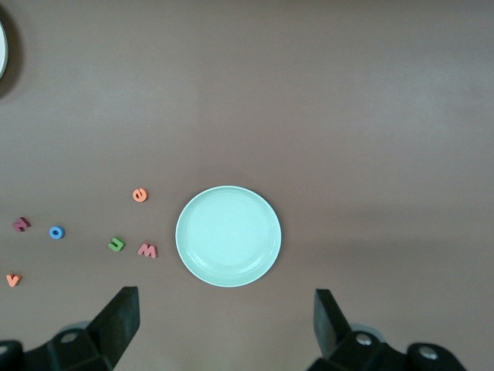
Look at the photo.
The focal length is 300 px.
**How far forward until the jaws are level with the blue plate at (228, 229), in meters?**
0.412

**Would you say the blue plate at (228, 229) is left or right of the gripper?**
left

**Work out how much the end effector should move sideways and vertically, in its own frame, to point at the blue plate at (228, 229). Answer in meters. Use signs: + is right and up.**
(-0.024, -0.072)

